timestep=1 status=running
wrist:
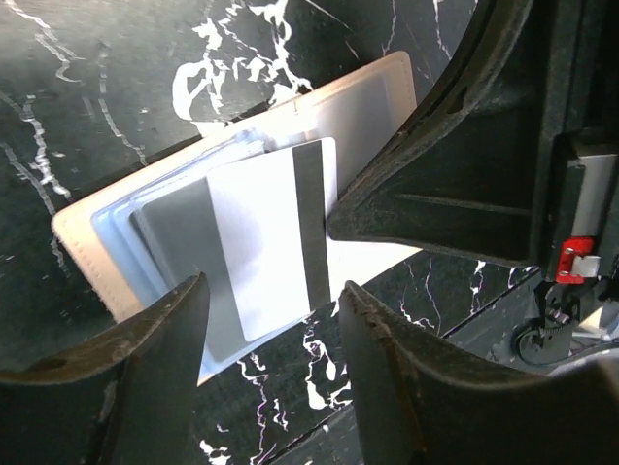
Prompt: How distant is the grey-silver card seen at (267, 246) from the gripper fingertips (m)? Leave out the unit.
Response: 0.033

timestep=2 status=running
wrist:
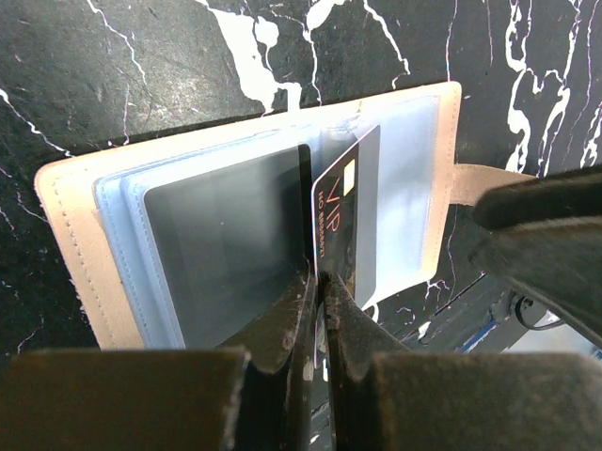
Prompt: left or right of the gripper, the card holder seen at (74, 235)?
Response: left

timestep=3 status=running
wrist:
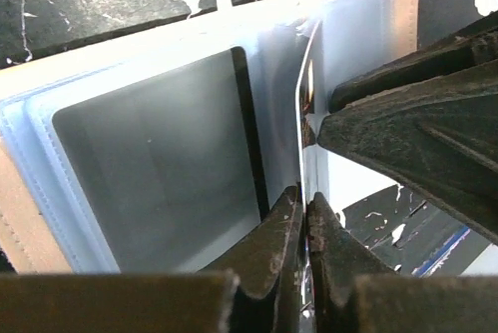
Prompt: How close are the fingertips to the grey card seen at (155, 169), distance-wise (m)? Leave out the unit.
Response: 0.049

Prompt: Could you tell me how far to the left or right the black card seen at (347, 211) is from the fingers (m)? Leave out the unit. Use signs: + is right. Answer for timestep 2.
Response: 0.011

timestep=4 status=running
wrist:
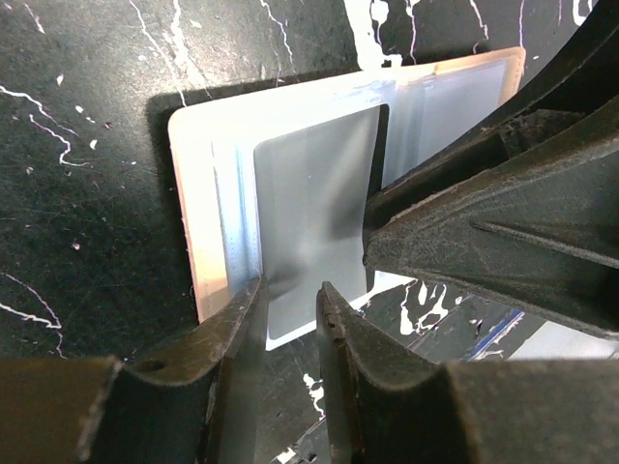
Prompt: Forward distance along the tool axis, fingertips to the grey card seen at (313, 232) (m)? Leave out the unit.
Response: 0.018

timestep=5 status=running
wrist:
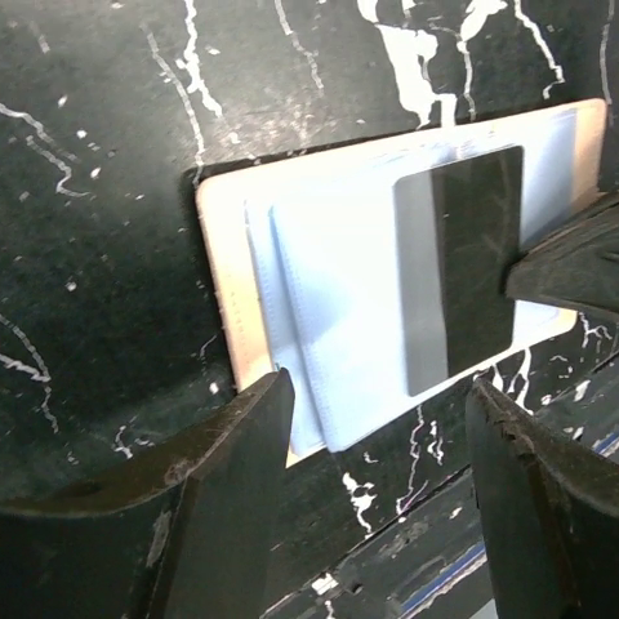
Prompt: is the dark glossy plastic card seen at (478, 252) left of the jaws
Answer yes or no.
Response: No.

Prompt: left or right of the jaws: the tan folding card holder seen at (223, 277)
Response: left

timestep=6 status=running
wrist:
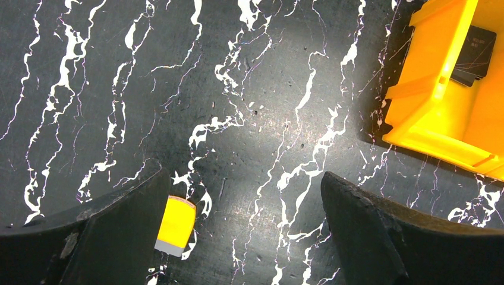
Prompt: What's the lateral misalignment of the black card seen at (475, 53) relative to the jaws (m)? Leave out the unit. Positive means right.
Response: 0.267

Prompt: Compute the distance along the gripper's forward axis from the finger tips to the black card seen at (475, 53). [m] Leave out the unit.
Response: 0.187

